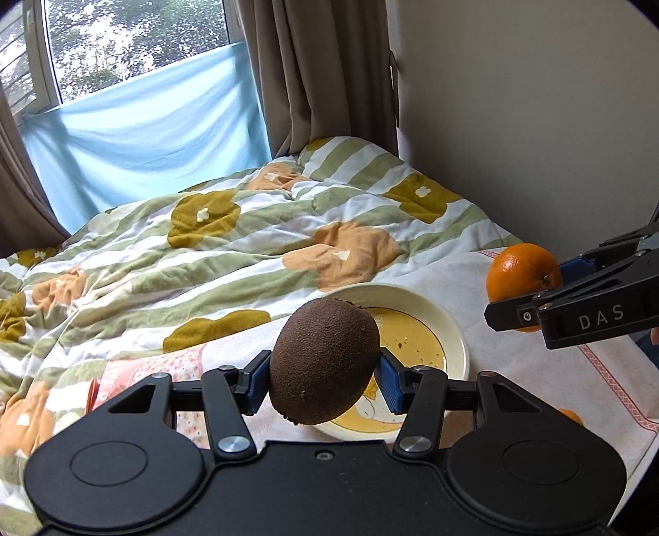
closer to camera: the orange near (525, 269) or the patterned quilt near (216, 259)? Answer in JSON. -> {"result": "orange"}
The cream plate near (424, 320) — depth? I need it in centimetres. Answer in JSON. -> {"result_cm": 34.6}
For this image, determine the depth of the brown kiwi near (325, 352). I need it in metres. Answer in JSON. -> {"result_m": 0.121}
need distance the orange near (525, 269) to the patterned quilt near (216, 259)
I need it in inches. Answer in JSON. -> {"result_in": 28.8}
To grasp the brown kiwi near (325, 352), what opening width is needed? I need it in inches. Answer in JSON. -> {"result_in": 1.7}
